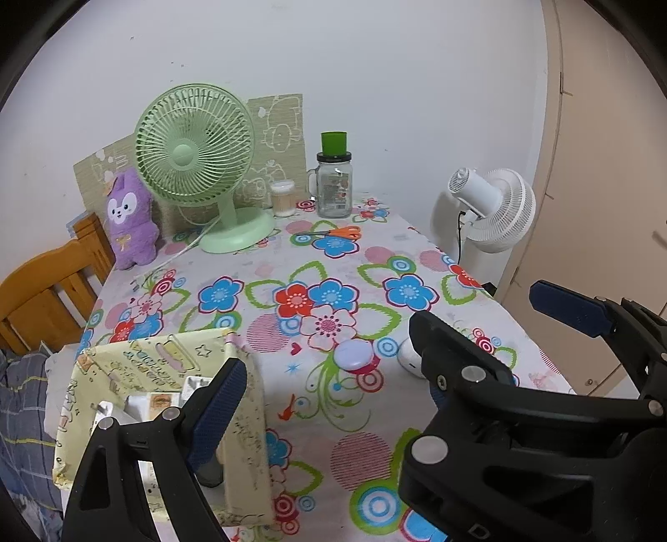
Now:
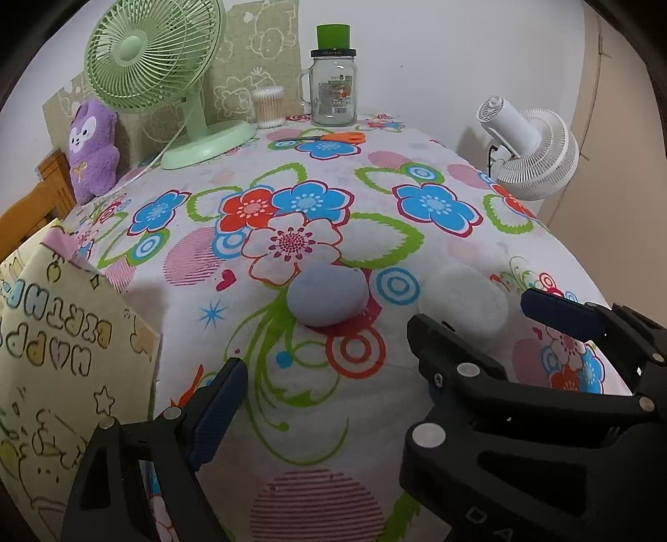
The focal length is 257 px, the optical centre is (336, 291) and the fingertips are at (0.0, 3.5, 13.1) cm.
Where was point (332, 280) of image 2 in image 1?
[355, 347]
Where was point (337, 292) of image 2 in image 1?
[358, 353]
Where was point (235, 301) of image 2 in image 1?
[304, 360]
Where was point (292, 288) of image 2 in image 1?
[335, 353]
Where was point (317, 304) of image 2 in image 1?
[349, 360]
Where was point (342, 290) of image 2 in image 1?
[360, 352]
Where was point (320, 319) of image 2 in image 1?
[352, 367]
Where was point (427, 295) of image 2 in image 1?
[403, 351]
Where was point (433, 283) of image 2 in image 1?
[404, 345]
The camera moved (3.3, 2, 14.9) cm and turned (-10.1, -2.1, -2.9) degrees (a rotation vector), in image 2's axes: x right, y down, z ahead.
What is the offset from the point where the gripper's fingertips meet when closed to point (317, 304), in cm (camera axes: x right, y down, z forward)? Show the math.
In image 1: (349, 360)
Lens distortion: small
Without the rotation = (349, 360) rotated by (10.1, 2.1, 2.9) degrees = (356, 314)
Parallax in x = 356 - 317 = 39 px
Pixels from centre = 356 - 336 = 20 px
Depth = (focal length × move right - pixels from centre × move ahead) / parallax = (257 × 3.3 - 20 × 14.9) / 39 = (848.1 - 298) / 39 = 550.1 / 39 = 14.1 cm
Right of the camera = (x - centre x) × depth / focal length = (317 - 336) × 14.1 / 257 = -1.0 cm
Down from the camera = (y - centre y) × depth / focal length = (304 - 291) × 14.1 / 257 = 0.7 cm
From the fingertips = (right, down, depth) - fingertips = (-1.0, 0.7, 14.1) - (0.0, 3.5, 13.1) = (-1.0, -2.8, 1.0) cm
Is that point where the fingertips would close? no
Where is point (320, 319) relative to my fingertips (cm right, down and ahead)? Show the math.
In image 1: (352, 367)
Lens distortion: small
Without the rotation = (352, 367) rotated by (10.1, 2.1, 2.9) degrees = (358, 321)
Parallax in x = 358 - 320 = 38 px
Pixels from centre = 358 - 336 = 22 px
Depth = (focal length × move right - pixels from centre × move ahead) / parallax = (257 × 3.3 - 22 × 14.9) / 38 = (848.1 - 327.8) / 38 = 520.3 / 38 = 13.7 cm
Right of the camera = (x - centre x) × depth / focal length = (320 - 336) × 13.7 / 257 = -0.9 cm
Down from the camera = (y - centre y) × depth / focal length = (319 - 291) × 13.7 / 257 = 1.5 cm
From the fingertips = (right, down, depth) - fingertips = (-0.9, 1.5, 13.7) - (0.0, 3.5, 13.1) = (-0.9, -2.0, 0.6) cm
Is that point where the fingertips would close? maybe
